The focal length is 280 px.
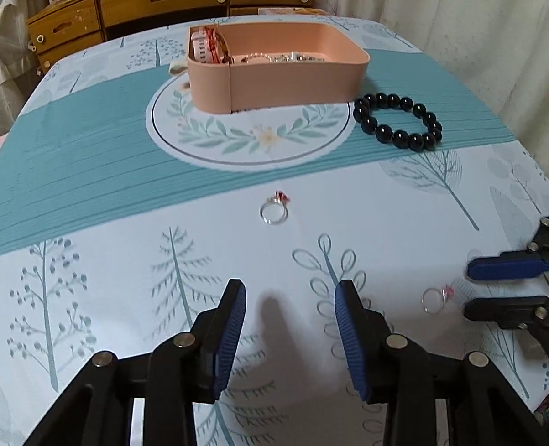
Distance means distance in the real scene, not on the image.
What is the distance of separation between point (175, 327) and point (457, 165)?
0.869 feet

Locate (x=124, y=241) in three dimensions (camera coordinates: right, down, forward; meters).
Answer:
(-0.097, 0.012, 0.164)

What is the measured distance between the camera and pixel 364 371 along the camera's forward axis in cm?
6.9

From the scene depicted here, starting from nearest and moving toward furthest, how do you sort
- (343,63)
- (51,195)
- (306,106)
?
(51,195) → (343,63) → (306,106)

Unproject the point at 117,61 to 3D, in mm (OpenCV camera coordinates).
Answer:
(-233, -233, 312)

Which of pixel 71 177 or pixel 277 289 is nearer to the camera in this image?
pixel 277 289

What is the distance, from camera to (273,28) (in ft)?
0.92

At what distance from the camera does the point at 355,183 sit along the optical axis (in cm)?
19.8

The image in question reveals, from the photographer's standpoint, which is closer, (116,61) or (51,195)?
(51,195)

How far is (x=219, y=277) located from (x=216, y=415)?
77mm

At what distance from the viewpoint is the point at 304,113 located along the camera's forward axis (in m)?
0.24

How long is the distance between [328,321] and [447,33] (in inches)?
22.73

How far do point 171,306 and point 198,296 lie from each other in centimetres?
1.7

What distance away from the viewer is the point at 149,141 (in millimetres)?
214

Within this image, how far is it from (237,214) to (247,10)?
105.5 centimetres

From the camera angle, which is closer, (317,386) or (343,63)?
(317,386)

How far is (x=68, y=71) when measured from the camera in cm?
30.9

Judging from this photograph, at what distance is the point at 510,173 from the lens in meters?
0.23

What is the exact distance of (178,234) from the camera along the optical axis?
169 millimetres

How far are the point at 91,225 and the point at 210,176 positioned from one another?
95 mm

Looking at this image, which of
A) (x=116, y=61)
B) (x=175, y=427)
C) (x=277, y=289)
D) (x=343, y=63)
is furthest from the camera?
(x=116, y=61)

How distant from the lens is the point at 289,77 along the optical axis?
8.65 inches

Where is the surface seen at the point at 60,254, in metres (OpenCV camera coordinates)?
(-0.150, 0.023, 0.154)
